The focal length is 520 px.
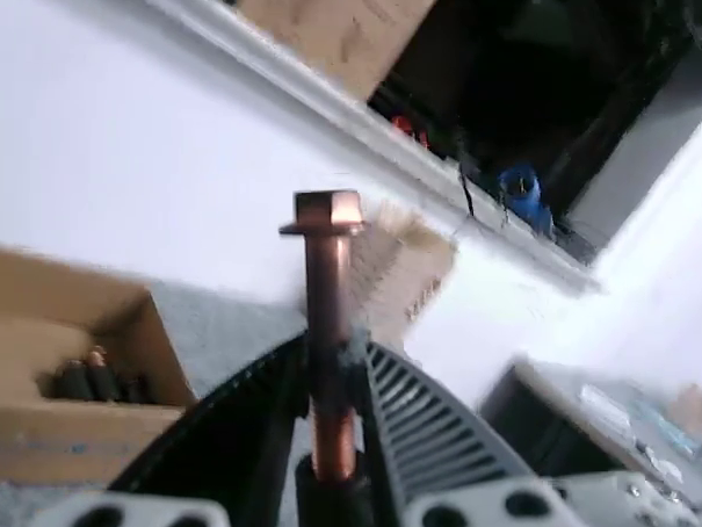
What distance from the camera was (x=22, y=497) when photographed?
261mm

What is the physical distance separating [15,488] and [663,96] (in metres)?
1.343

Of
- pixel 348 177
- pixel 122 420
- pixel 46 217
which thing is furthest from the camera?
pixel 348 177

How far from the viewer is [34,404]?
0.817 feet

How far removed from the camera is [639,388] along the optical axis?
1.575 metres

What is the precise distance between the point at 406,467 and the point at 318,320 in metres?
0.041

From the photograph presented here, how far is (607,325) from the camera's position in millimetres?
1328

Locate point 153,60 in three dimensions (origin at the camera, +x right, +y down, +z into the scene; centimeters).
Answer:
(-17.5, -17.9, 46.6)

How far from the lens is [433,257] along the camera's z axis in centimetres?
76.4

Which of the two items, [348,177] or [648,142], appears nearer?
[348,177]

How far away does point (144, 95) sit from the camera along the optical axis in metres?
0.472

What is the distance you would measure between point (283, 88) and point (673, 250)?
1169 millimetres

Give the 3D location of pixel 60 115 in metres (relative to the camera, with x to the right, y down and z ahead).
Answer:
(-0.239, -0.122, 0.433)

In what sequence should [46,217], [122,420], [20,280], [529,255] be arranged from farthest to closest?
[529,255] → [46,217] → [20,280] → [122,420]

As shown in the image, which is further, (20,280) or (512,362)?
(512,362)

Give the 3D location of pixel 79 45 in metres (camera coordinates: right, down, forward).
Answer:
(-0.219, -0.175, 0.423)

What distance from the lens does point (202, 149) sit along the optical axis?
53.1cm

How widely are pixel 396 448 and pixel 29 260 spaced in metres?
0.347

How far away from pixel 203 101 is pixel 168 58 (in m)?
0.051

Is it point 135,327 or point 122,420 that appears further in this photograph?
point 135,327

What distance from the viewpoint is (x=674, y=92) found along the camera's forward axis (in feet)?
3.801

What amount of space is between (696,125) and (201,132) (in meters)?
1.080

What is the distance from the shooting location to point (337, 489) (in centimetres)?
13.4
